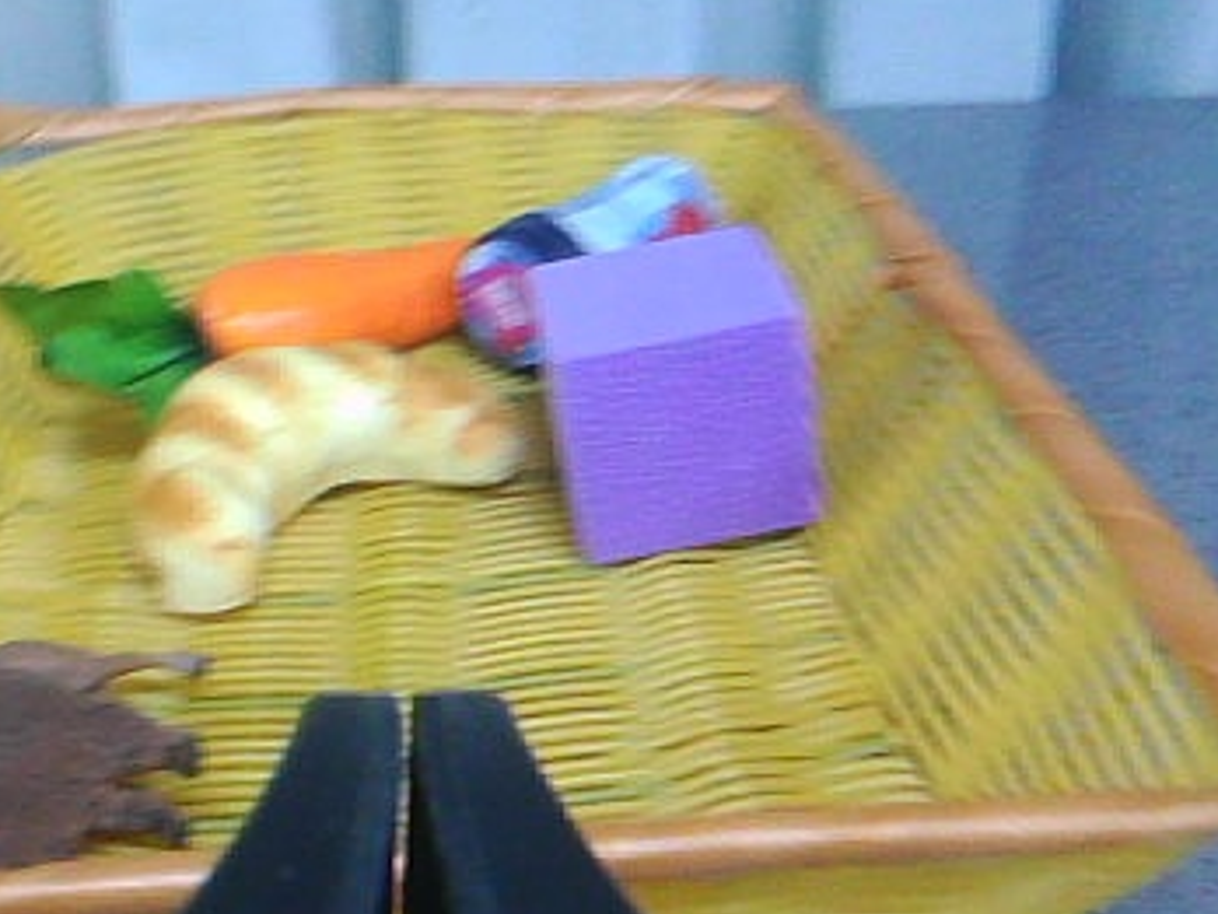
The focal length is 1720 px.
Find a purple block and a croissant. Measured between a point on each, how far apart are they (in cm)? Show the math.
Purple block: at (680, 376), depth ≈ 41.2 cm
Croissant: at (285, 421), depth ≈ 44.6 cm
Offset across the image ≈ 9.8 cm
Depth offset = 44.6 − 41.2 = 3.4 cm
Total distance = √(offset across the image² + depth offset²) = √(9.8² + 3.4²) = 10.4 cm
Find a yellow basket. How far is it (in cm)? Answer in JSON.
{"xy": [869, 751], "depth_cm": 36.6}
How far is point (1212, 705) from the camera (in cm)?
28.3
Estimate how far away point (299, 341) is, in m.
0.50
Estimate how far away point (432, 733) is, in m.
0.10
